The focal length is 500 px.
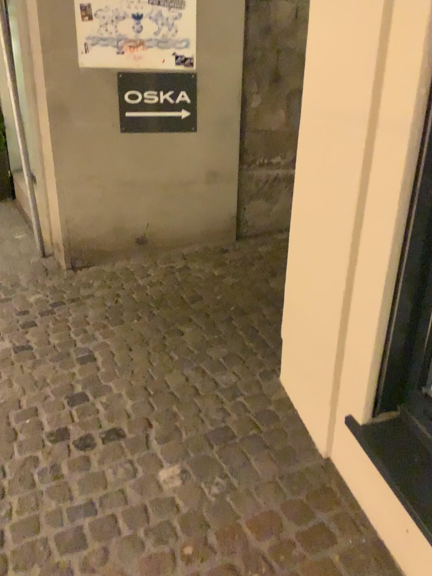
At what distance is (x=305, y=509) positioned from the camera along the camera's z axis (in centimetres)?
163

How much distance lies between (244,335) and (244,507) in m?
1.14

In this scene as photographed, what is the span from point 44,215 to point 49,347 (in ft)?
5.66

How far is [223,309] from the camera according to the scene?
300cm

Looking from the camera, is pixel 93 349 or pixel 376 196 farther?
pixel 93 349

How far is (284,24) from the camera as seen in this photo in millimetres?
3583

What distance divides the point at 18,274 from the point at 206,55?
2.13 meters

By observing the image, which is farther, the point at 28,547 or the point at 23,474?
the point at 23,474

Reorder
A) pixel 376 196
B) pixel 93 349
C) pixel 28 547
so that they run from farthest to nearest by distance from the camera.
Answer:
pixel 93 349, pixel 28 547, pixel 376 196

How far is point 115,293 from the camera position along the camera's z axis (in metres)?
3.31

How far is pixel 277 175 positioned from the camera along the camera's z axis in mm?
4032

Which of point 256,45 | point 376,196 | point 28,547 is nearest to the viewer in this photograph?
point 376,196

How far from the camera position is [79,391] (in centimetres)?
226

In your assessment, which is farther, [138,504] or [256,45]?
[256,45]

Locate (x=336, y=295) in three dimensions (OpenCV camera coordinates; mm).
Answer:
(394, 24, 1624)

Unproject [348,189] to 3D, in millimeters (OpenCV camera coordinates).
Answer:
(397, -296, 1483)

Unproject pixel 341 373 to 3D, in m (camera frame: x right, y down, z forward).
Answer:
(0.42, 0.28, 1.65)

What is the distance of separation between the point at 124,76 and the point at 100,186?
789 millimetres

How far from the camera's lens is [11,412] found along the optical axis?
6.97 feet

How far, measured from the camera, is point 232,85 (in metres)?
3.60

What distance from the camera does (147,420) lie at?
6.76 ft

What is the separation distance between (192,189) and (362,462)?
2.69 metres

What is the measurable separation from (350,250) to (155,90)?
8.13 feet
